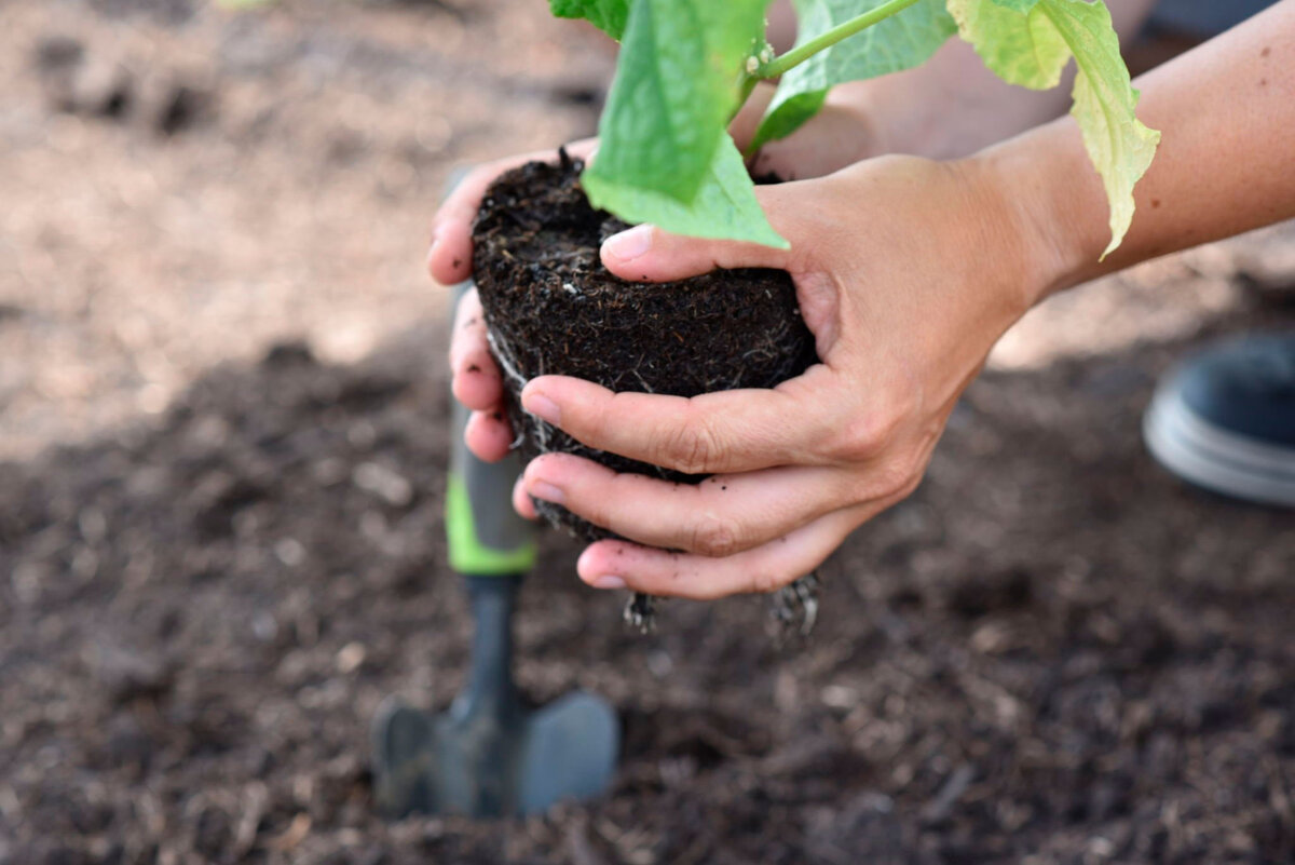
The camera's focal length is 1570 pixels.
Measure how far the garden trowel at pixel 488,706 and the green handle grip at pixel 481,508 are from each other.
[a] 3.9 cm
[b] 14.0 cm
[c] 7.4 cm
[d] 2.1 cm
[c]

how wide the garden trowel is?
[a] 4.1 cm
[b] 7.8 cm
[b]

